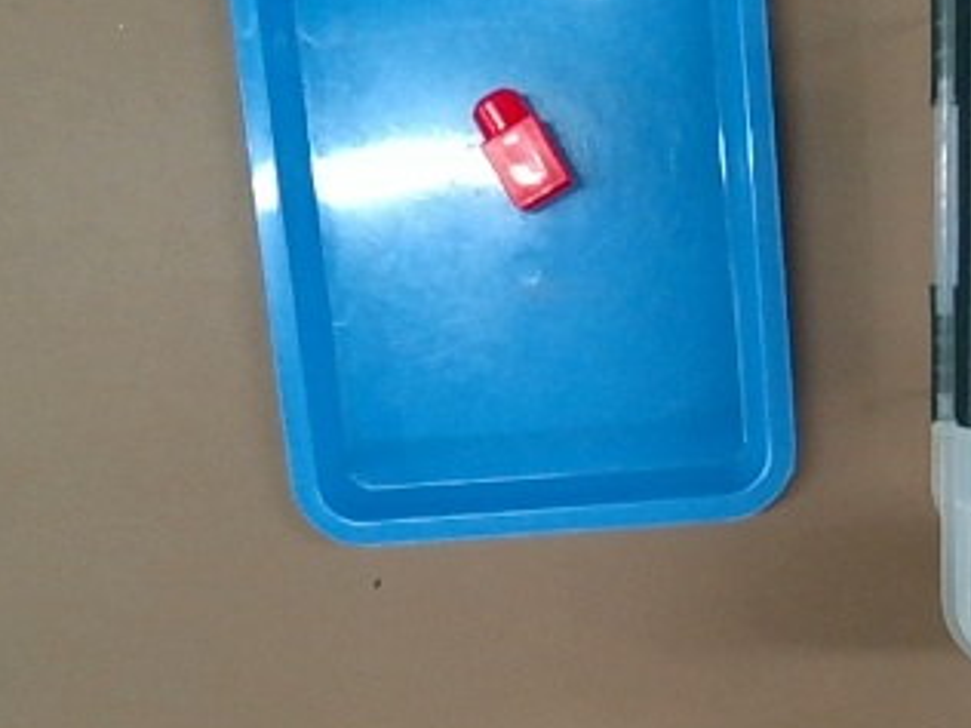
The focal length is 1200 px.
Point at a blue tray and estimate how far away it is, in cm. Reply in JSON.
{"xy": [278, 296], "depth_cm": 61.6}
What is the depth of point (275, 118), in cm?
60.4
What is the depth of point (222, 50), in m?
0.619
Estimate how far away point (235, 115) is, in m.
0.624
